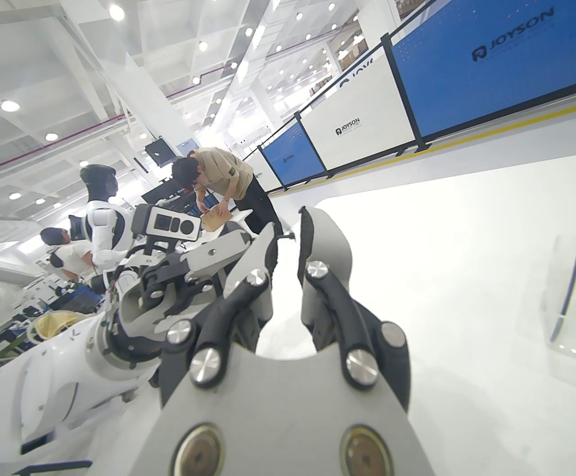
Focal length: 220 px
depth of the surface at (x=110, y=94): 432.7 centimeters.
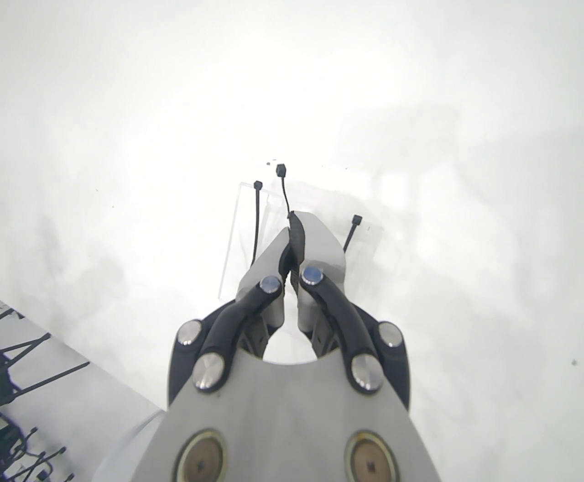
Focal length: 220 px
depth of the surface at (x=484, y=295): 13.7 centimeters.
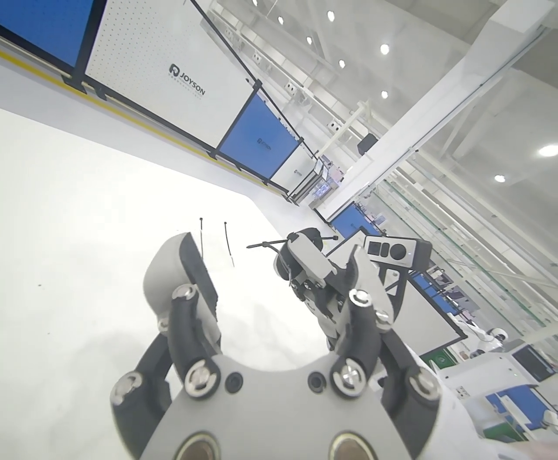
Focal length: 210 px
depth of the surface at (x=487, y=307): 368.8 centimeters.
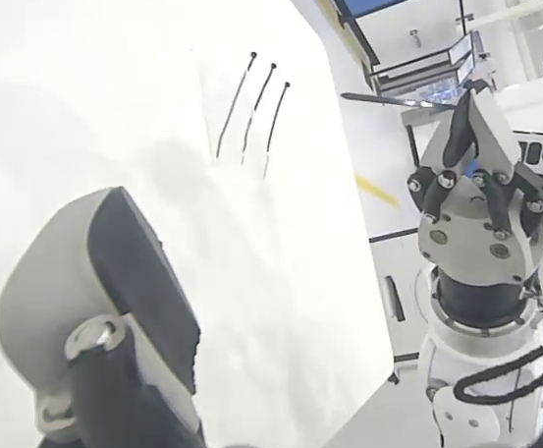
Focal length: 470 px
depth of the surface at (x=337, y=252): 60.0 centimeters.
